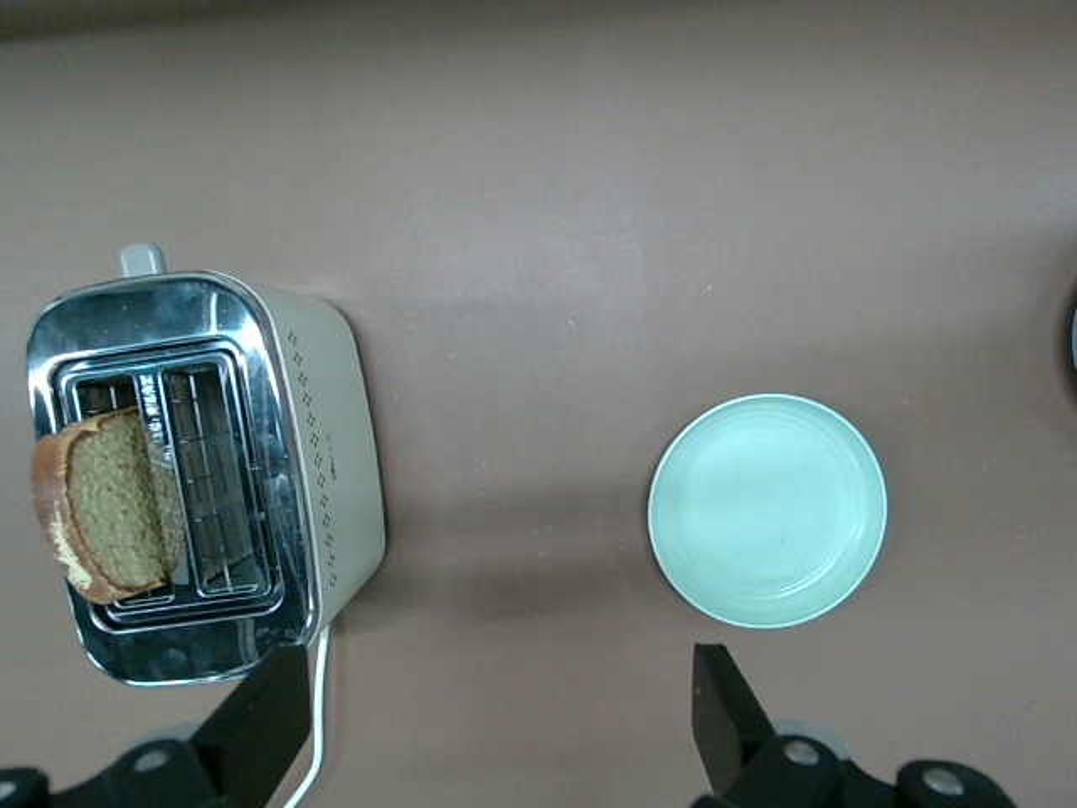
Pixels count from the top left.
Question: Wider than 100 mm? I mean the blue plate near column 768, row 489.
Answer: Yep.

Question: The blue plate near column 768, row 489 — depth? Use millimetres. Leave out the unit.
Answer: 556

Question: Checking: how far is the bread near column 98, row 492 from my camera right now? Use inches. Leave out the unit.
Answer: 14.0

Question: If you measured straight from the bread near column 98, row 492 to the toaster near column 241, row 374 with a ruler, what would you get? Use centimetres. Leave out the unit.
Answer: 9.8

